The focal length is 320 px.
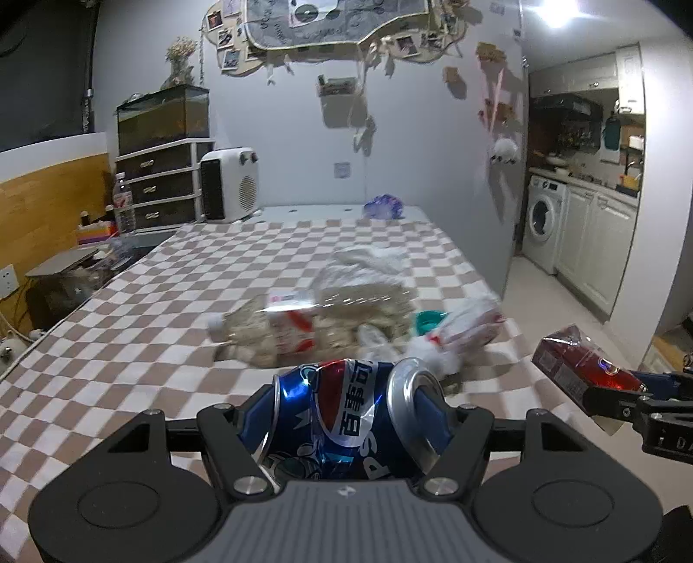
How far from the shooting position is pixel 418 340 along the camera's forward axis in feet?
1.028

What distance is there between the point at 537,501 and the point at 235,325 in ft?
1.089

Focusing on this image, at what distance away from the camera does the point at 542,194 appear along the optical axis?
7.891 feet

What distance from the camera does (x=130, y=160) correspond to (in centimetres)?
82.2

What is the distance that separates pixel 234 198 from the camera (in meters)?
0.852

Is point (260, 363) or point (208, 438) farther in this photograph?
point (260, 363)

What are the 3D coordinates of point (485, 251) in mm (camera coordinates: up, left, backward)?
(254, -549, -1169)

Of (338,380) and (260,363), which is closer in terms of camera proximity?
(338,380)

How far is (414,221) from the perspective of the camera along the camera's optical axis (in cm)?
83.4

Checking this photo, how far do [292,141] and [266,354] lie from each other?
0.941 meters

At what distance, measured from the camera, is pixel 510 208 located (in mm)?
1071

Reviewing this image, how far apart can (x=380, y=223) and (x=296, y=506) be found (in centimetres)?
82.8

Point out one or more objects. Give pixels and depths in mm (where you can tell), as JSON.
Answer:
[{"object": "worktop", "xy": [130, 312], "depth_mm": 446}, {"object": "crushed can", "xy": [342, 415]}]

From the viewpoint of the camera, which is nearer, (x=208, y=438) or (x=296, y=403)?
(x=208, y=438)

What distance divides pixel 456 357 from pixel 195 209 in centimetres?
94.2

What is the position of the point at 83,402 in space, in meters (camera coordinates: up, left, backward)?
(-0.097, 0.295, -0.265)

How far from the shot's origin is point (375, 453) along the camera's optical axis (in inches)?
4.72

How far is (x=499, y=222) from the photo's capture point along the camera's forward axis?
110.5 cm
